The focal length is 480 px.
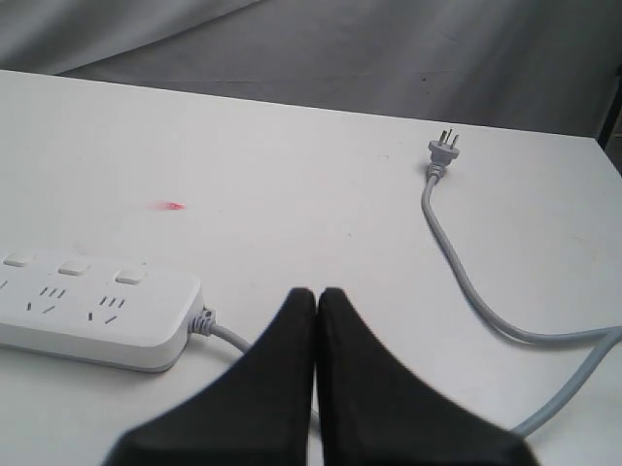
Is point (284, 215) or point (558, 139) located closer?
point (284, 215)

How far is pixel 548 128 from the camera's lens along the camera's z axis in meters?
1.201

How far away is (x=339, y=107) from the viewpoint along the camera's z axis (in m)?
1.235

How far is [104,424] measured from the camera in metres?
0.274

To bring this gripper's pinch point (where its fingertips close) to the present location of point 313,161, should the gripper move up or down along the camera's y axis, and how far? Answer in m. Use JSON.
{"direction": "up", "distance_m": 0.093}

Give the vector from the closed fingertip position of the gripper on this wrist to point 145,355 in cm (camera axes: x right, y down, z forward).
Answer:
(-10.3, 5.4, 17.6)

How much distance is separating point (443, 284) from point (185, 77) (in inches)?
40.03

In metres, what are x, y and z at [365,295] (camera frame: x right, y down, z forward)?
(0.044, 0.065, 0.374)

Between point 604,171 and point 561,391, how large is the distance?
1.177 feet

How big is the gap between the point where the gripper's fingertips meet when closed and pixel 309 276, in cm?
26.9

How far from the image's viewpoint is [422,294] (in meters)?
0.379

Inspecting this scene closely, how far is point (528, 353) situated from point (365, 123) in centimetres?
39.0

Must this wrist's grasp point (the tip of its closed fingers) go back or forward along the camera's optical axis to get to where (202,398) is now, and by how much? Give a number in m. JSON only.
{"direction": "back", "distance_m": 0.052}

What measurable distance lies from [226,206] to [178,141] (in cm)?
15.5

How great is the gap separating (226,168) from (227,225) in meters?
0.107

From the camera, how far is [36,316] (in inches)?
11.75

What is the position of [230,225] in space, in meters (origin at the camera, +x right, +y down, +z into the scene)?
(-0.073, 0.012, 0.439)

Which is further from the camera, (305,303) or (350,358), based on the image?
(305,303)

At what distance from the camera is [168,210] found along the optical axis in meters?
0.454

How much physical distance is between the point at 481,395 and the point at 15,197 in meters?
0.434

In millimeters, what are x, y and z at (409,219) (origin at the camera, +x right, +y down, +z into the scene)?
(96, 7, 462)

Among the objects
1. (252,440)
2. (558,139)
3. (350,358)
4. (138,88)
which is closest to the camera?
(252,440)

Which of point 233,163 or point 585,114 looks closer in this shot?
point 233,163

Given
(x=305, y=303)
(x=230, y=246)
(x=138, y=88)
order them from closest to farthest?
(x=305, y=303), (x=230, y=246), (x=138, y=88)

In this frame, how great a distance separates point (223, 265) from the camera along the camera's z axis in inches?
15.48

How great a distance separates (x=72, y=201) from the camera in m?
0.457

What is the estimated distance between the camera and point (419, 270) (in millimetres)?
403
